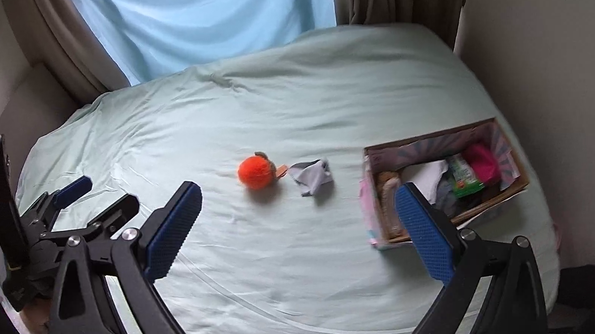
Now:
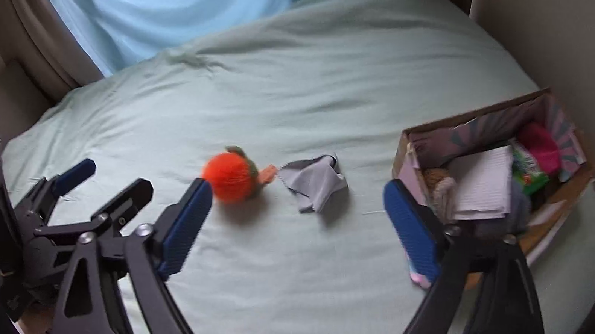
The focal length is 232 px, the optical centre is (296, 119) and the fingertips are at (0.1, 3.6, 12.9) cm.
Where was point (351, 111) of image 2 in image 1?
[340, 129]
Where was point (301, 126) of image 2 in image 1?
[304, 139]
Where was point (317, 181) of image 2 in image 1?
[313, 176]
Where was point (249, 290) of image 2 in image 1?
[265, 246]
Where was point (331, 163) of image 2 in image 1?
[322, 165]
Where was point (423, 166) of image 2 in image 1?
[378, 169]
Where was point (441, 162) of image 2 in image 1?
[397, 168]
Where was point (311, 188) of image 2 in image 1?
[309, 180]
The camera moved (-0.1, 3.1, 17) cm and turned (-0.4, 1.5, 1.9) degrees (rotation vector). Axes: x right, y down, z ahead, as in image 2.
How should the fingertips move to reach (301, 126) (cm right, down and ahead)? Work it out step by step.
Same point in image 1: (304, 139)
Lens distortion: small
Corrected for the turn = (304, 139) rotated by (0.4, -1.5, -1.9) degrees = (299, 137)
Disparity in y = 137 − 126 = 11 px
Pixels from centre = 137 − 119 = 18 px
Depth = (focal length × move down − pixels from centre × move ahead) / disparity = (232 × 3.1 − 18 × 17) / 11 = (719.2 − 306) / 11 = 413.2 / 11 = 37.6 cm
Right of the camera = (x − centre x) × depth / focal length = (301 − 296) × 37.6 / 232 = 0.8 cm
Down from the camera = (y − centre y) × depth / focal length = (126 − 119) × 37.6 / 232 = 1.1 cm
Offset = (right, down, depth) − fingertips = (0.8, 1.1, 37.6) − (0.1, 3.6, 12.9) = (0.7, -2.5, 24.7) cm
Would the fingertips close on that exact spot? no
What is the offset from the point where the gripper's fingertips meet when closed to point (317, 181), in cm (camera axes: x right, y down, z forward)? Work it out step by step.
Same point in image 1: (313, 176)
Lens distortion: small
Corrected for the turn = (313, 176) rotated by (0.4, -1.5, -1.9) degrees = (309, 174)
Disparity in x = 309 − 317 = -8 px, too small to triangulate
Estimated depth ≈ 28.1 cm
Right of the camera ≈ 2.6 cm
Down from the camera ≈ 7.7 cm
Offset = (right, down, depth) − fingertips = (2.6, 7.7, 28.1) − (0.1, 3.6, 12.9) = (2.5, 4.1, 15.2) cm
Would the fingertips close on that exact spot? no
